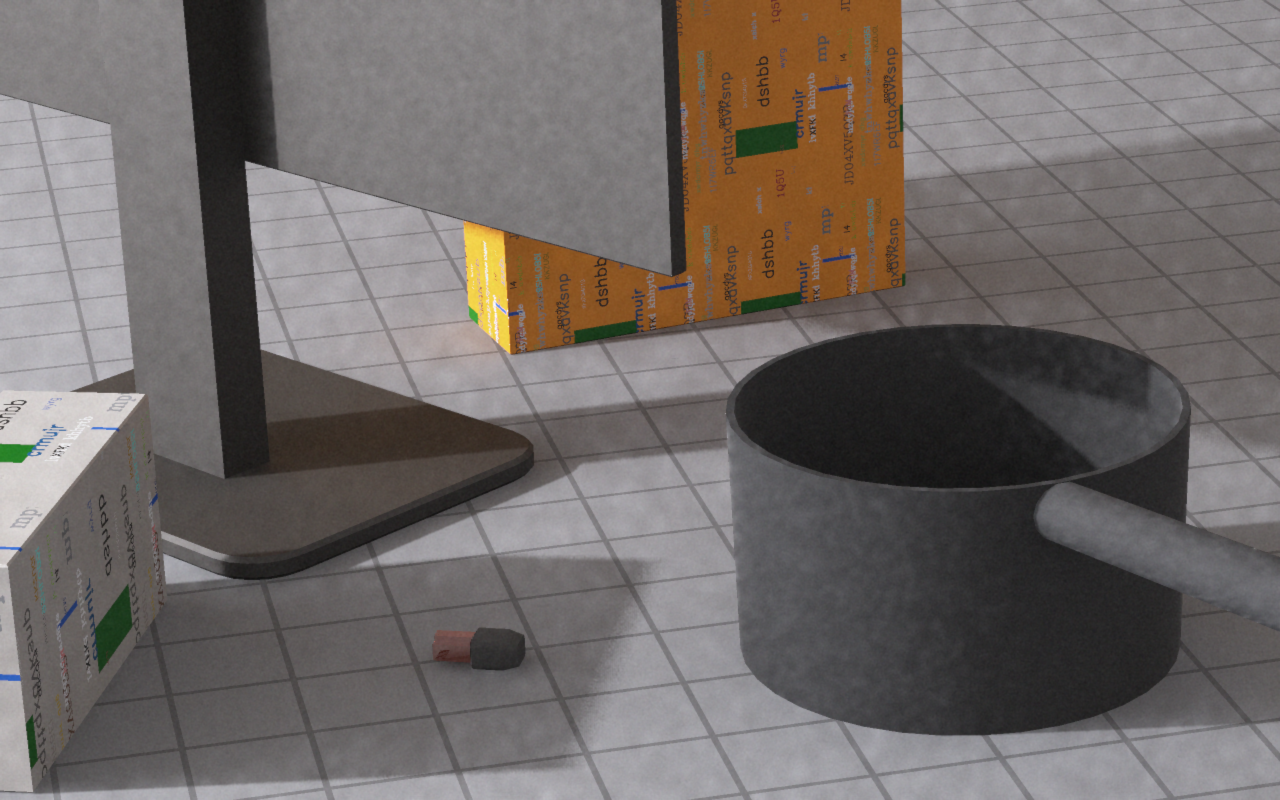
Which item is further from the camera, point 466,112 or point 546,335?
point 546,335

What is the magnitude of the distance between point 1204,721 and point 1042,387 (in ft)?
0.561

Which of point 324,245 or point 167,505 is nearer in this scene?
point 167,505

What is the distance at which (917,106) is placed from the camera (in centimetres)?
201.9

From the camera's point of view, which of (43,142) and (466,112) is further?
(43,142)

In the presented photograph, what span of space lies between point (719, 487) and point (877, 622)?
0.242 meters

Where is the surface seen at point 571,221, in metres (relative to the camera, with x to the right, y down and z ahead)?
(-0.026, -0.067, 1.360)

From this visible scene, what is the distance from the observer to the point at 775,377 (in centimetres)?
138.0

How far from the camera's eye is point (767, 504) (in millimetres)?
1297

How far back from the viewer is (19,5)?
1567 mm

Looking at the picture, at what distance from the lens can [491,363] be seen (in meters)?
1.662

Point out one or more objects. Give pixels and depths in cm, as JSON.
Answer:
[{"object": "plug", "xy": [481, 648], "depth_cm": 135.0}, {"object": "pot", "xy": [970, 563], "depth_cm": 126.2}]

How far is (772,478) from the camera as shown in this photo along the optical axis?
1.289 metres

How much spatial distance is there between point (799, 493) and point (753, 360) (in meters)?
0.376

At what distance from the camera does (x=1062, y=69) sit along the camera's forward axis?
2.077m

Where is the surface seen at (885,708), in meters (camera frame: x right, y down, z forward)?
(0.087, 0.110, 1.291)

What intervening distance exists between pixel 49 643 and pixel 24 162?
74.3cm

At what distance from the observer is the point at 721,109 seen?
65.78 inches
